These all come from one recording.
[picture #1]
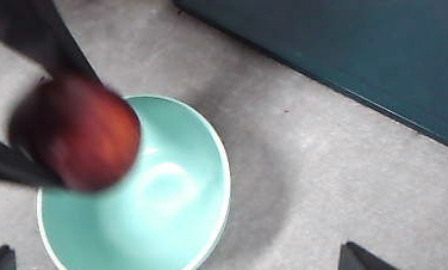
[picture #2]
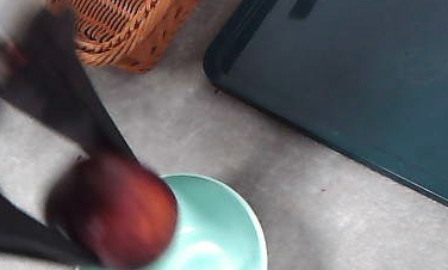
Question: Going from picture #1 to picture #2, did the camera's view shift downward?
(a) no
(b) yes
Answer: (a)

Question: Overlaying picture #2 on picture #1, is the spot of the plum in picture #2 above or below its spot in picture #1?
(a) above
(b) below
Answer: (b)

